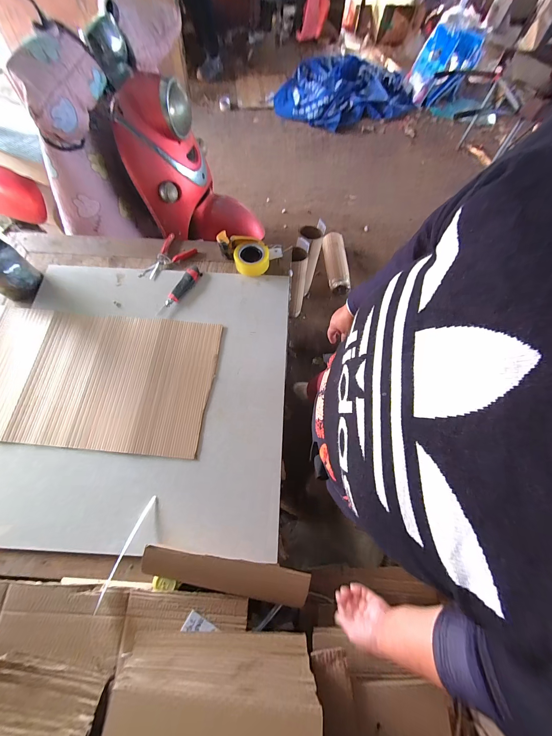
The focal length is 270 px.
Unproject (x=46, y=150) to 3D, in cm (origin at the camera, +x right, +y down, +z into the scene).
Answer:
(-72.9, -69.0, 85.4)

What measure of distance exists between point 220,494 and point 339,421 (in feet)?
1.751

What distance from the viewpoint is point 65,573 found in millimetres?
642

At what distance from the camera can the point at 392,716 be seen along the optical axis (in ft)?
1.717

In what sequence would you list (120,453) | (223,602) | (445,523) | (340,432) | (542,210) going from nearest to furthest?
(542,210) < (445,523) < (340,432) < (223,602) < (120,453)

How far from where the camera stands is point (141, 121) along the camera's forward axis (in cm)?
91.0

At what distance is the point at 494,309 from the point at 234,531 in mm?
717

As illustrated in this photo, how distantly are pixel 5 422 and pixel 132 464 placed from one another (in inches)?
15.49

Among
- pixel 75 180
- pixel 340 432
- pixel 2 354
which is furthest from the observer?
pixel 75 180

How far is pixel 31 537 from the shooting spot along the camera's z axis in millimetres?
667

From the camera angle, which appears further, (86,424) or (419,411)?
(86,424)

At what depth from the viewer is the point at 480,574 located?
166 mm

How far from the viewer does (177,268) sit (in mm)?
942

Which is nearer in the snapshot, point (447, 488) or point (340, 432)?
point (447, 488)

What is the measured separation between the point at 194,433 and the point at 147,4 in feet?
4.547

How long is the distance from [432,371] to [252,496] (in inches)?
24.81

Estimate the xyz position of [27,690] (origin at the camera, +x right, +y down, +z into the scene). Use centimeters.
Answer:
(-46.6, 60.5, 50.5)

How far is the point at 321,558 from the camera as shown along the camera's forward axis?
1.074 m

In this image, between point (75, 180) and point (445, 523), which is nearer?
point (445, 523)

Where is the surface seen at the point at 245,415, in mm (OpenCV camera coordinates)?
(-85, 134, 757)

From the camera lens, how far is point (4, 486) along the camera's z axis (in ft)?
2.254

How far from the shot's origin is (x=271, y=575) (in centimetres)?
56.6

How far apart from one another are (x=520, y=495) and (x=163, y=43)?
159.9 cm
